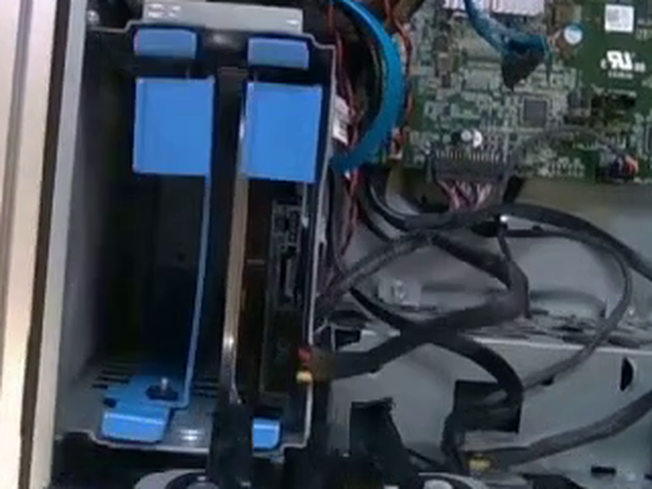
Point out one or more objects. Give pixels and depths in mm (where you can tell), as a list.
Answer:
- disk (234, 283): 226 mm
- blue wire (386, 63)

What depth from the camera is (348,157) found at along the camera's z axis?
0.277 metres

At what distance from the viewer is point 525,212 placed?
0.369 m

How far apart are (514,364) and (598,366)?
0.030 m

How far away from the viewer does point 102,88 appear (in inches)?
8.82

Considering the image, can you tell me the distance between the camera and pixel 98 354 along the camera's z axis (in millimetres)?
284

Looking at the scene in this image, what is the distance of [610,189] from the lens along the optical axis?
0.388m

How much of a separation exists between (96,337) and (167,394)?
0.049 meters

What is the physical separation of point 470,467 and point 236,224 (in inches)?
4.85

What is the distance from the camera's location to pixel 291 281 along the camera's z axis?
0.227 m

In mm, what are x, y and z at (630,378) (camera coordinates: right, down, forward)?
(105, 46, 295)

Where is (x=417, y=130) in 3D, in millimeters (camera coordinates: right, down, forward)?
(40, -51, 362)

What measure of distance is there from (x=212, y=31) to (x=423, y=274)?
0.193 metres

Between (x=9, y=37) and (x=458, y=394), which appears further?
(x=9, y=37)

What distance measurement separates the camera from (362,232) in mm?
370

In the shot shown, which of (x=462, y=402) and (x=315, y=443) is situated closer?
(x=315, y=443)

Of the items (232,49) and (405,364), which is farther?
(405,364)

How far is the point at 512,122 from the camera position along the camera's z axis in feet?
1.206
